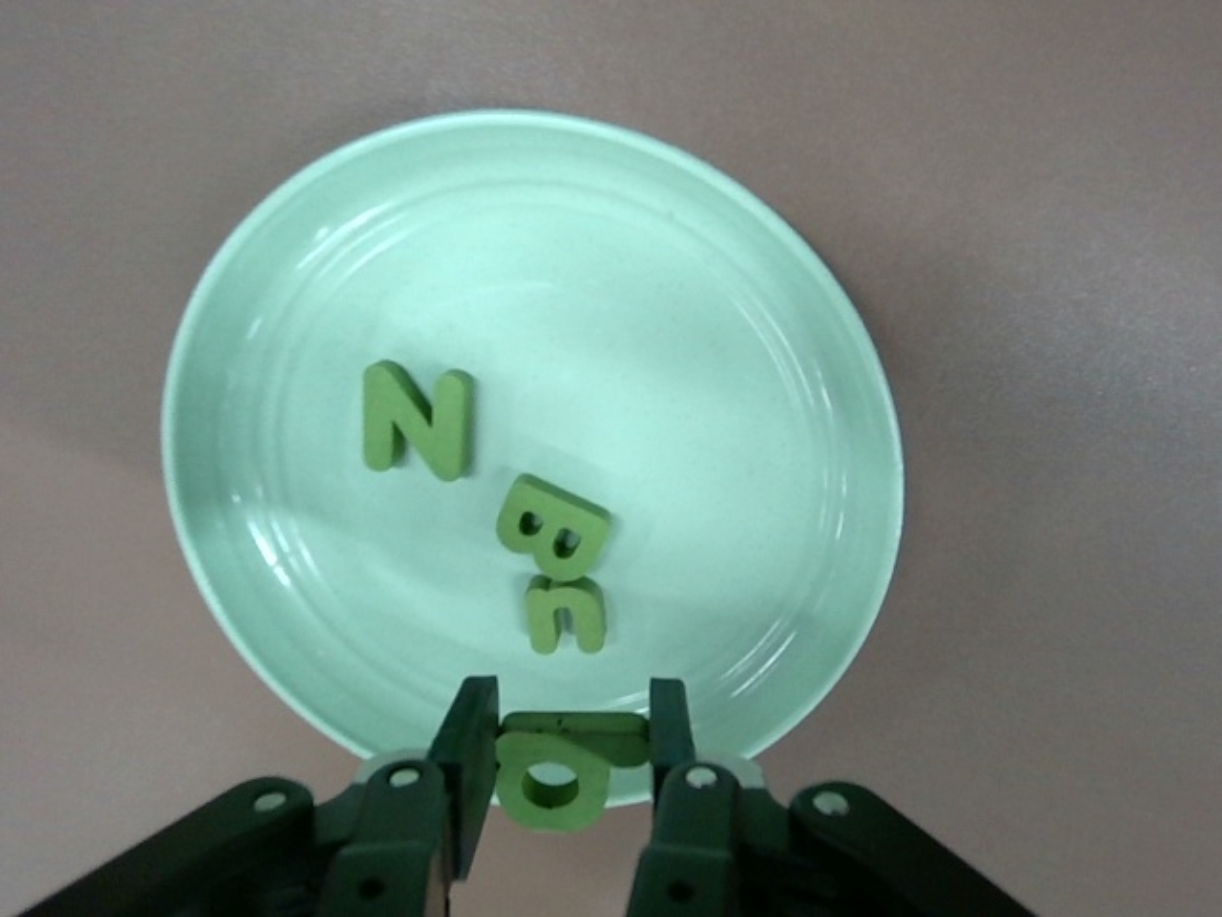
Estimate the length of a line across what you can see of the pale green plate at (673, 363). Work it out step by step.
True size: about 19.1 cm
Edges: (165, 432), (896, 432)
Size in pixels = 896 - 165 = 731 px
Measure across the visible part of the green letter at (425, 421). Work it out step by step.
True size: about 3.1 cm
Edges: (363, 417), (469, 424)
Size in pixels = sqrt((469 - 363)^2 + (424 - 417)^2) = 106 px
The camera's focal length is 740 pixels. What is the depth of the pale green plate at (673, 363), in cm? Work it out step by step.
Depth = focal length * true size / size in pixels = 740 * 19.1 / 731 = 19.3 cm
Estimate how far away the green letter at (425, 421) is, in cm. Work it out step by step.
Depth = focal length * true size / size in pixels = 740 * 3.1 / 106 = 21.6 cm
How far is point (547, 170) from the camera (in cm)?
18.0
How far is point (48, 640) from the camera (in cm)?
26.0
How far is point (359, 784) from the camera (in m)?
0.121
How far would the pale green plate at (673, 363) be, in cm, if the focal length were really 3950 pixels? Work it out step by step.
Depth = focal length * true size / size in pixels = 3950 * 19.1 / 731 = 103.2 cm
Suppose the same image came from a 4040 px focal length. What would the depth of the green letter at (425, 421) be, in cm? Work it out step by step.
Depth = focal length * true size / size in pixels = 4040 * 3.1 / 106 = 118.2 cm
